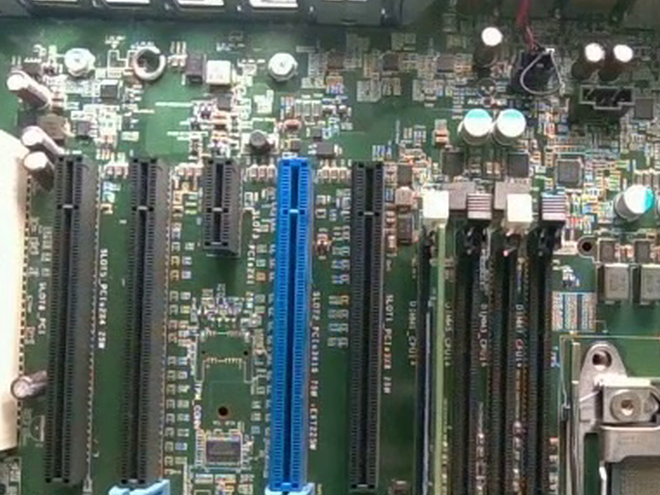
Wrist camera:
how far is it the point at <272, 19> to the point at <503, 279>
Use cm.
10.1 centimetres.
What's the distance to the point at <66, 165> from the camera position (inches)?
7.8 inches.
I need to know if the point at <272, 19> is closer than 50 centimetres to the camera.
Yes.
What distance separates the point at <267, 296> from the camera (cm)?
19.9 centimetres.
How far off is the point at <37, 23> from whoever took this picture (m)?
0.216 metres.
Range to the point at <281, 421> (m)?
0.185 metres.
